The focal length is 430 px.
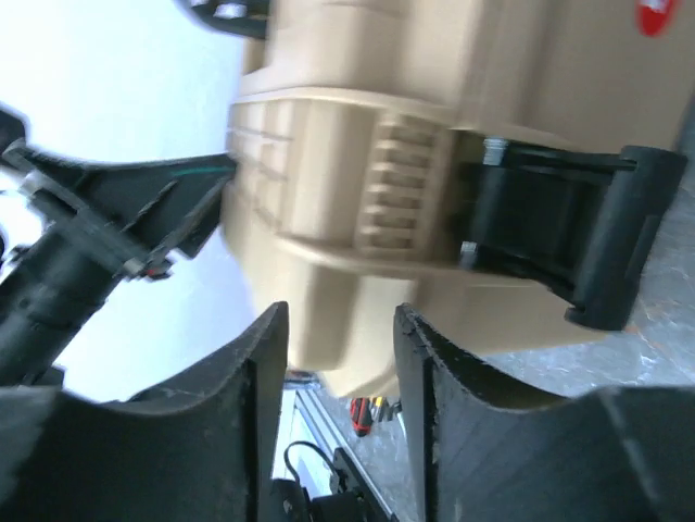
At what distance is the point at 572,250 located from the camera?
119 millimetres

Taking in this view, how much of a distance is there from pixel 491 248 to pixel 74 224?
23.8 centimetres

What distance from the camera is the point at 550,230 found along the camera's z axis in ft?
0.412

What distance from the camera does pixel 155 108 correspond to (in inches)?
24.05

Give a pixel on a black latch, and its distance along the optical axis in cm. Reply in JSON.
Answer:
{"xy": [565, 245], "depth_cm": 12.2}

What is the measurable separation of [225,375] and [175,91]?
0.635 meters

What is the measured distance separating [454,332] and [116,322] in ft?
2.111

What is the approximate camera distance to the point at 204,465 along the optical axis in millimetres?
63

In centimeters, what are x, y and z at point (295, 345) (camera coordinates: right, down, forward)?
(-1.9, 3.2, 16.5)

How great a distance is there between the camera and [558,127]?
0.159m

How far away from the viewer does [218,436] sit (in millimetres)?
69

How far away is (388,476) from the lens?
49.6cm

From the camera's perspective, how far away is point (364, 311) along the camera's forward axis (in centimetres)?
16.0

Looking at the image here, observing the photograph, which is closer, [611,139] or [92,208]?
[611,139]

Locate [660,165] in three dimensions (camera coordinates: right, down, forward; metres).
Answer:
(0.069, -0.021, 0.093)

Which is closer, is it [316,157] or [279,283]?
[316,157]

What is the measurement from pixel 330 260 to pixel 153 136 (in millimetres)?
581

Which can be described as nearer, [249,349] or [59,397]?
[59,397]
